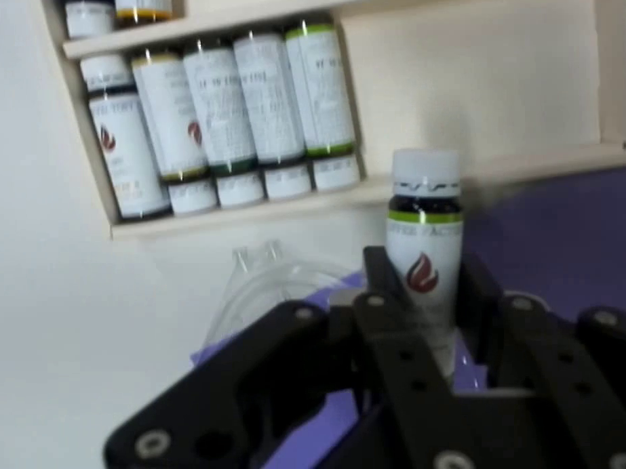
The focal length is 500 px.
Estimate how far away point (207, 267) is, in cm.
27.4
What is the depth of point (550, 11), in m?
0.237
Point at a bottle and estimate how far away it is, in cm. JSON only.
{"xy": [424, 217], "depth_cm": 15.6}
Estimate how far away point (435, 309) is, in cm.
15.9
